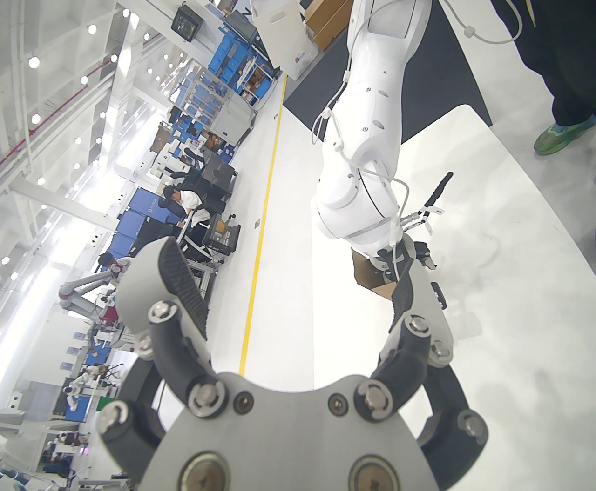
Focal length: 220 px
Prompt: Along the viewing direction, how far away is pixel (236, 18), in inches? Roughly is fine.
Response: Approximately 182 inches

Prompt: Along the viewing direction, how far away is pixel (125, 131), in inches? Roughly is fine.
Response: Approximately 239 inches

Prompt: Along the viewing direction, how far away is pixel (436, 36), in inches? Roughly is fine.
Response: Approximately 34 inches

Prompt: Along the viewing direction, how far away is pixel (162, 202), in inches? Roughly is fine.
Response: Approximately 158 inches

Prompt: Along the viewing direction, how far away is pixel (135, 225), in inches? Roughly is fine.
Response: Approximately 198 inches

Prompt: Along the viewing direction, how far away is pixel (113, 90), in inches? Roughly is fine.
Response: Approximately 217 inches

